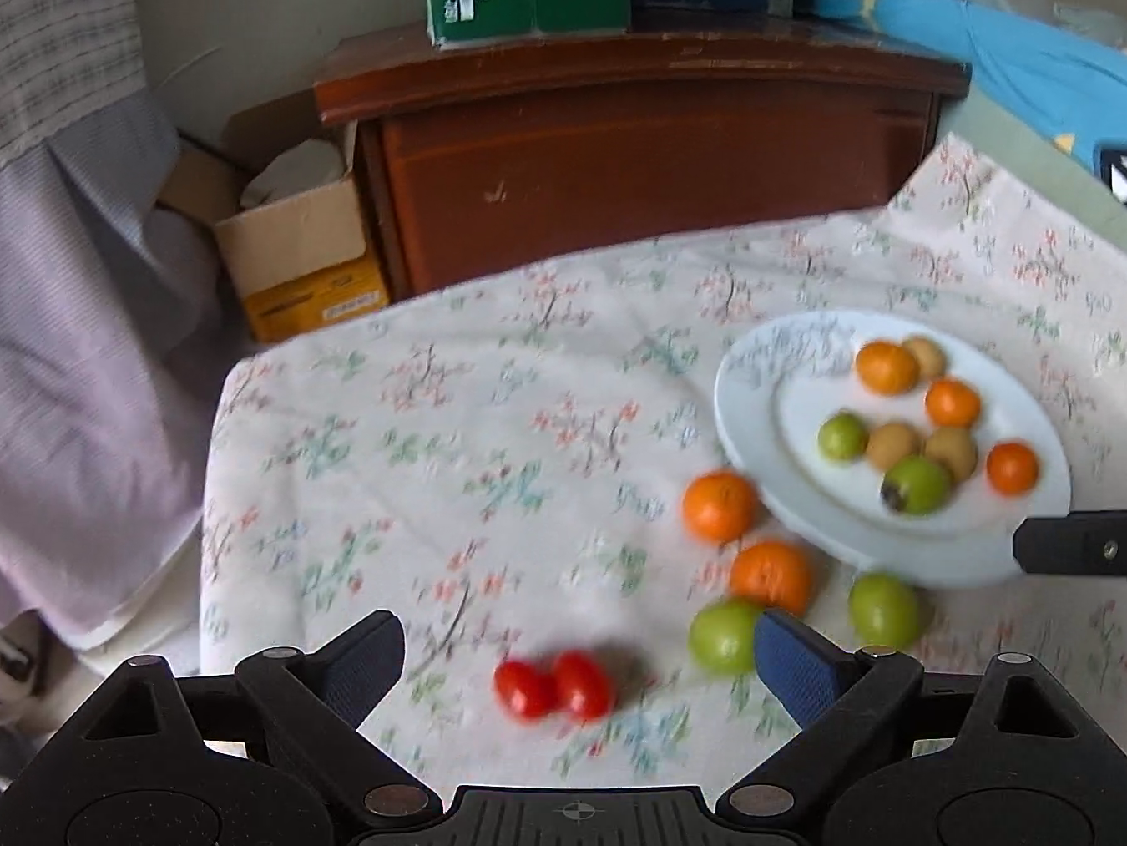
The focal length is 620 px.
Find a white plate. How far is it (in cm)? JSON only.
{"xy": [785, 376], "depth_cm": 33.1}
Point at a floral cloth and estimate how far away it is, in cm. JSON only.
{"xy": [479, 458], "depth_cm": 30.6}
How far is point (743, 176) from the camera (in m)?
0.41
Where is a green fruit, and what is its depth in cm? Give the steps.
Location: (720, 640)
Edges: (718, 674), (727, 599)
Span in the image = sqrt((727 - 718)^2 + (674 - 599)^2) = 76 px
Physical span ≈ 2.7 cm
Depth = focal length * physical span / span in the image = 620 * 2.7 / 76 = 22.0 cm
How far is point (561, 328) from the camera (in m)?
0.38
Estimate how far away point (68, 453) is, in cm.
37.8
